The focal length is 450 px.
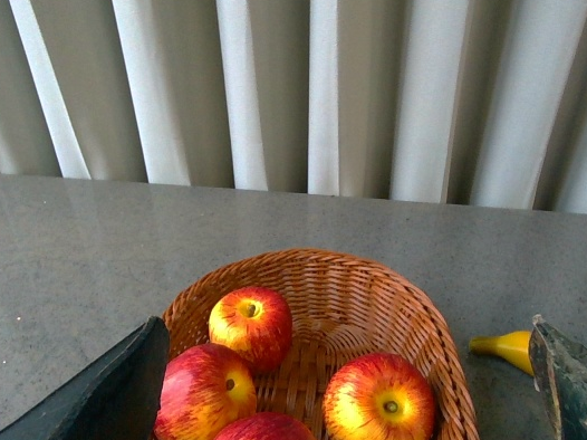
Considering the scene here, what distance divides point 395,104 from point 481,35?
0.456 feet

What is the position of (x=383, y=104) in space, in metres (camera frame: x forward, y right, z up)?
(0.639, 0.128, 0.164)

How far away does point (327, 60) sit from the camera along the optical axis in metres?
0.578

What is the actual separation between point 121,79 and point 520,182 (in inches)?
24.24

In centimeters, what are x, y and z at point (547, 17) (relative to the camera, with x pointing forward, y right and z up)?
(52.3, 29.8, 23.8)

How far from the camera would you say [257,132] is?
660 mm

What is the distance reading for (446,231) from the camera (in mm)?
606

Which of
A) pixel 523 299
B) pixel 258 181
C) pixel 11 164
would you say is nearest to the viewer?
pixel 523 299

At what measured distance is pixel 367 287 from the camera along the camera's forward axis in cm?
41.4

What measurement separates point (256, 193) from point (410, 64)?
0.297m

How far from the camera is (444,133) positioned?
615 millimetres

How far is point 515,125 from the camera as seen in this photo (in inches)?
23.49

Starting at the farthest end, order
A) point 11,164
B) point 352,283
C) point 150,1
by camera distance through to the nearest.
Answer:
point 11,164 > point 150,1 > point 352,283

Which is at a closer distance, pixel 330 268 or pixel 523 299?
pixel 330 268

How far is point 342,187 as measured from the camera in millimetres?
687

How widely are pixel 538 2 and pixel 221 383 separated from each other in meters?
0.545

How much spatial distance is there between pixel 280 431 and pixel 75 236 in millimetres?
485

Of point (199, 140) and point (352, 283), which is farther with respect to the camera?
point (199, 140)

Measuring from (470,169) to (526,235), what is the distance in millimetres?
137

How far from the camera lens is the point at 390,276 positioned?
0.398 m

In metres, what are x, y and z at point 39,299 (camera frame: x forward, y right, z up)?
(0.497, -0.284, -0.089)

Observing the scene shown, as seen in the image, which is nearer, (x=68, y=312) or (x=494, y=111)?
(x=68, y=312)

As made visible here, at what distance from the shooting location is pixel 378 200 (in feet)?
2.262
